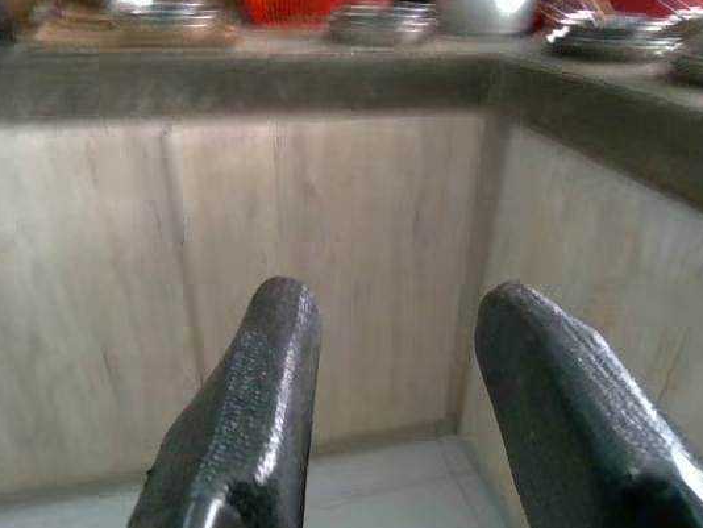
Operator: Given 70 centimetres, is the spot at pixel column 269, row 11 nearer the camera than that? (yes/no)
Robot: no
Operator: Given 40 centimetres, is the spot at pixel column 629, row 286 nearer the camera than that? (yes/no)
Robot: no
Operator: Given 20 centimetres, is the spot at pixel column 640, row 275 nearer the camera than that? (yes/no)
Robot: no
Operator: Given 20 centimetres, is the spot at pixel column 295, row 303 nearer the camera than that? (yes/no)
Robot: yes
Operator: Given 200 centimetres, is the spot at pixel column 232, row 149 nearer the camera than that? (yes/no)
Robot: yes
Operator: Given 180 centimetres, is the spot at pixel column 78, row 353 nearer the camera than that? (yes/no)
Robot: yes
